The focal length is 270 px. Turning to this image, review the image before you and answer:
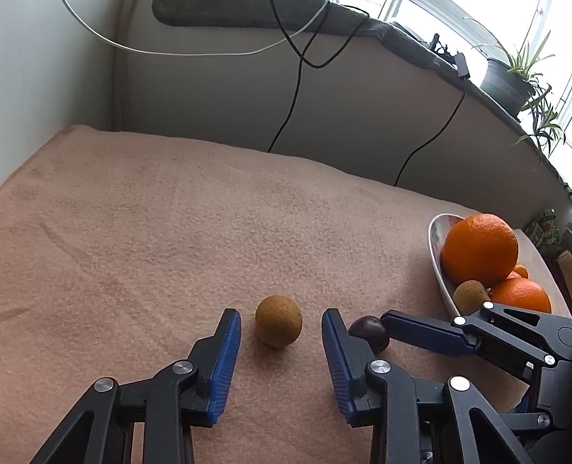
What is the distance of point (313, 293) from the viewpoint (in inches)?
6.52

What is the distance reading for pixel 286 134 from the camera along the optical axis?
39.3 cm

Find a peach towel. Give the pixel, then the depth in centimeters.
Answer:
(133, 227), 15.6 centimeters

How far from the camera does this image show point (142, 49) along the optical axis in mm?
275

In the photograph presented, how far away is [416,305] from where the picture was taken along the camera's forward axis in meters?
0.18

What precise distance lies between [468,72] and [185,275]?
1.683 ft

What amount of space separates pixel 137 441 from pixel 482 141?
2.150ft

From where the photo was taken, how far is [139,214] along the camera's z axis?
16.5 centimetres

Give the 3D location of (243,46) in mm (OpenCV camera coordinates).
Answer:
(-55, -251, 298)

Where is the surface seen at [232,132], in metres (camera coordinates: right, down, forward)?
(-0.081, -0.151, 0.383)

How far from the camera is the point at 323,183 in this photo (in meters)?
0.26

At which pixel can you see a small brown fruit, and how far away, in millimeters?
[278, 320], 125 millimeters

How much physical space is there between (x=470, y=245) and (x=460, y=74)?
1.168 ft

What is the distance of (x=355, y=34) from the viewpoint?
0.29 meters

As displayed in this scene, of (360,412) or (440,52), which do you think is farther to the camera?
(440,52)

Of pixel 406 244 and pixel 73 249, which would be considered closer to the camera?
pixel 73 249

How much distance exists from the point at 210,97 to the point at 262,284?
30.5 cm

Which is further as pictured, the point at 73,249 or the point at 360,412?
the point at 73,249

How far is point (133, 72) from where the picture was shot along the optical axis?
296mm
